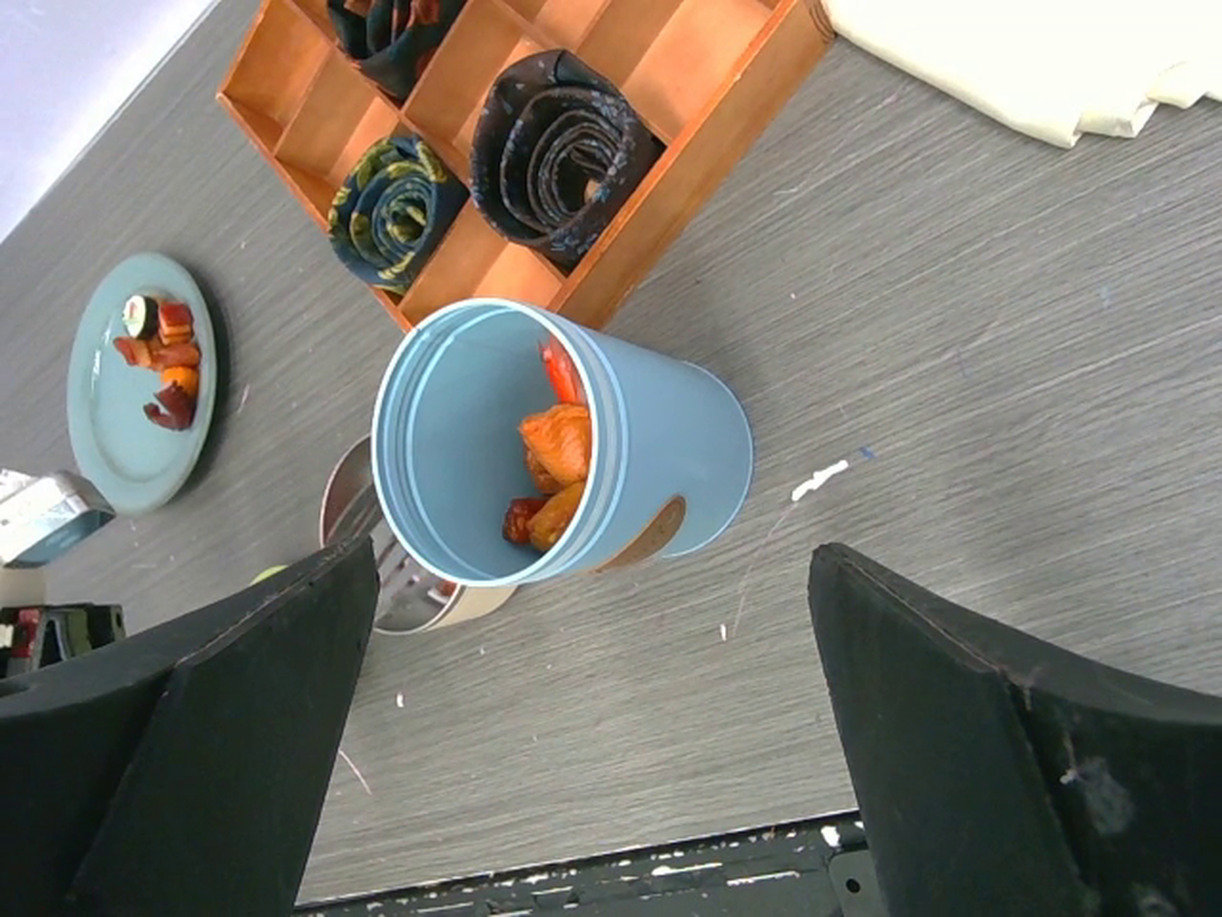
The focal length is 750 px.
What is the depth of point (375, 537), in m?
0.44
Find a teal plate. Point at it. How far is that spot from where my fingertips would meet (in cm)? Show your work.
Where the fingertips would meet: pixel (589, 557), depth ≈ 14.9 cm
Teal plate: pixel (134, 459), depth ≈ 64.1 cm
Ahead = object depth - fingertip depth = 64.1 - 14.9 = 49.2 cm
Right of the fingertips ≈ -40.0 cm
Down from the fingertips ≈ -2.4 cm
Straight-line distance = √(ahead² + right² + down²) = √(49.2² + (-40.0)² + (-2.4)²) = 63.5 cm
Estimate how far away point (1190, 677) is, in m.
0.29
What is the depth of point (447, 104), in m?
0.45
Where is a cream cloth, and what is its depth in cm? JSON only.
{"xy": [1062, 71], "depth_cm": 29.9}
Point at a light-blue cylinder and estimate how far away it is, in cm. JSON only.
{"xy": [464, 381], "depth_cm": 31.8}
